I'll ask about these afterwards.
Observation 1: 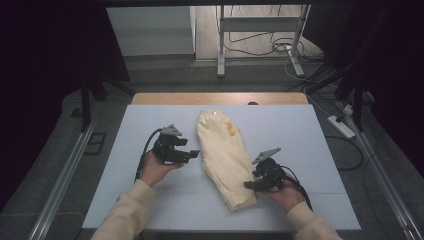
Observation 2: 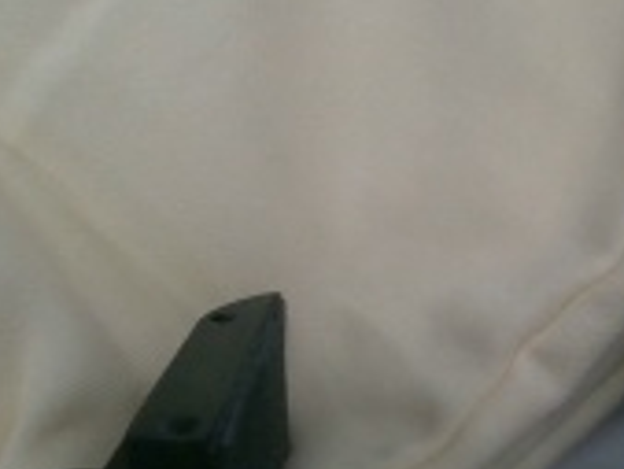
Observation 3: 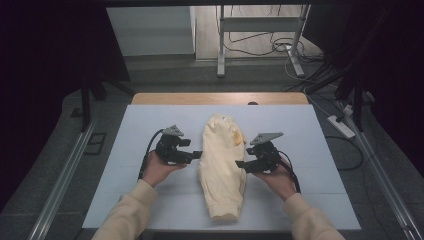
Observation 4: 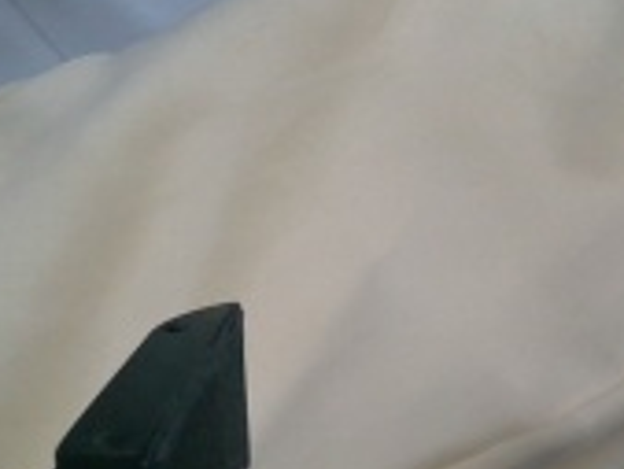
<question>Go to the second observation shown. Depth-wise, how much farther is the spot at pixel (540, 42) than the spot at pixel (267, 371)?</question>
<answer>About 2.2 cm.</answer>
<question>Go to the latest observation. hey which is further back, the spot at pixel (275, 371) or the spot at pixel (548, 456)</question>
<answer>The spot at pixel (275, 371).</answer>
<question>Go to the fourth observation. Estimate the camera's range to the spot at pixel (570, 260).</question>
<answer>About 16.2 cm.</answer>
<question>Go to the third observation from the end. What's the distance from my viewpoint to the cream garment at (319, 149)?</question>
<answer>About 11.3 cm.</answer>
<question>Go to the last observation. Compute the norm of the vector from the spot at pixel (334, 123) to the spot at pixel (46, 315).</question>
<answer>About 8.0 cm.</answer>
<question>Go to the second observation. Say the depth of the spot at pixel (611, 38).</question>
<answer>About 10.5 cm.</answer>
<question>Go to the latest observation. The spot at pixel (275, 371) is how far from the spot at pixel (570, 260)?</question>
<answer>About 6.5 cm.</answer>
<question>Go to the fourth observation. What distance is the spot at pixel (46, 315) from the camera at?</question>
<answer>About 17.9 cm.</answer>
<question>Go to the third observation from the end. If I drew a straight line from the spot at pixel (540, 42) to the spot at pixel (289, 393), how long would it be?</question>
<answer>About 5.7 cm.</answer>
